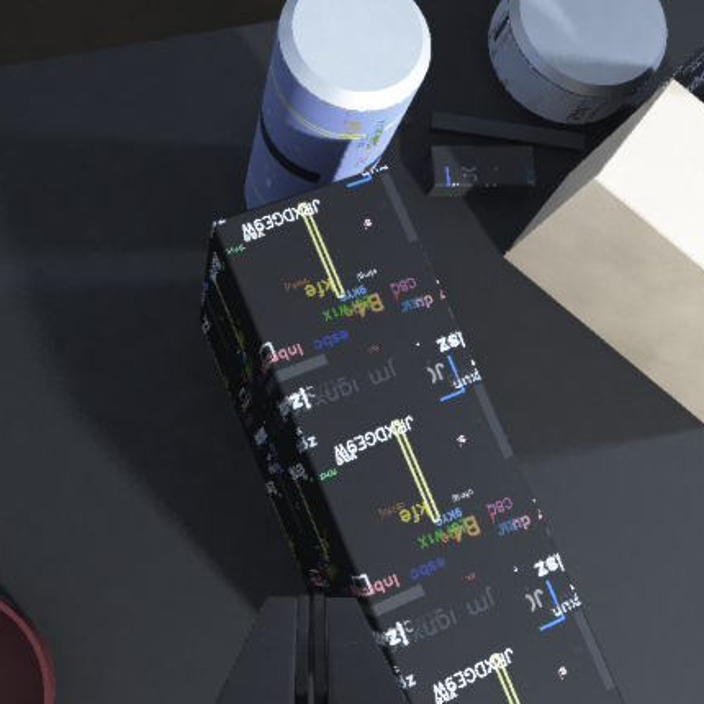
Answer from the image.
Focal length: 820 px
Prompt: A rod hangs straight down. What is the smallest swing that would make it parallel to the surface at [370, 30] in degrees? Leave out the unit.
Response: 90

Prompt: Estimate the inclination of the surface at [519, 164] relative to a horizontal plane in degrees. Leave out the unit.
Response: 0

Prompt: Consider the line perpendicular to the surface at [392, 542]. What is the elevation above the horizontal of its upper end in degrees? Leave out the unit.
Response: 90

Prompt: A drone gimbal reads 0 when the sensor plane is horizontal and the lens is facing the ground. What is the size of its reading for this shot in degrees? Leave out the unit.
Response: 19

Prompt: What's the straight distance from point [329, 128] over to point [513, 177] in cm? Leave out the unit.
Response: 16

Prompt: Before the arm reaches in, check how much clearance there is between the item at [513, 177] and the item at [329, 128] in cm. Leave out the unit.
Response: 4

